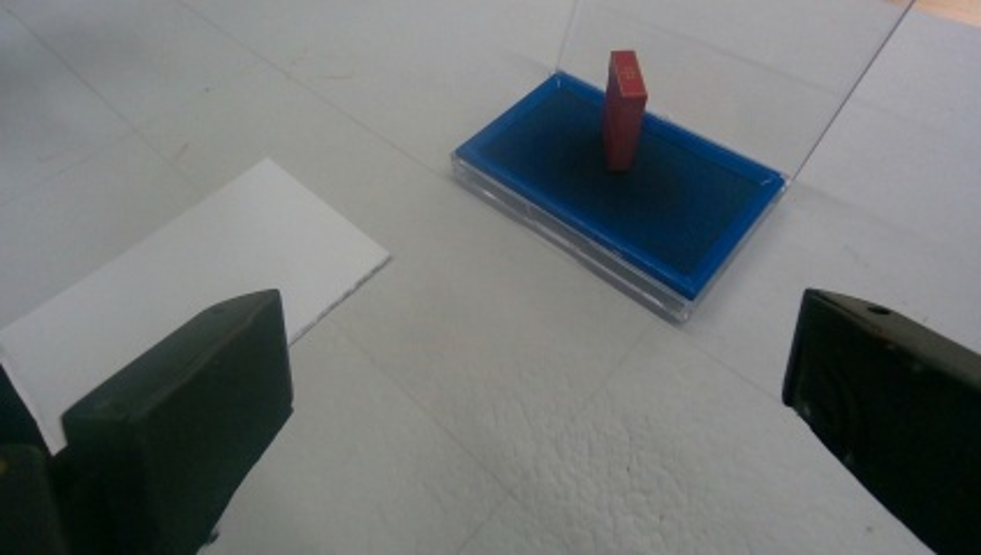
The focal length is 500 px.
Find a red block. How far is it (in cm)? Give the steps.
Location: (625, 102)
Edges: (618, 170), (630, 51)
Apparent size = √((630 − 618)² + (170 − 51)²) = 120 px
Actual size ≈ 5.2 cm
Distance = focal length × actual size ÷ apparent size = 500 × 5.2 ÷ 120 = 21.7 cm
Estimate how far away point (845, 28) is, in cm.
20.9
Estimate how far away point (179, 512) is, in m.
0.063
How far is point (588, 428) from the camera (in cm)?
18.8
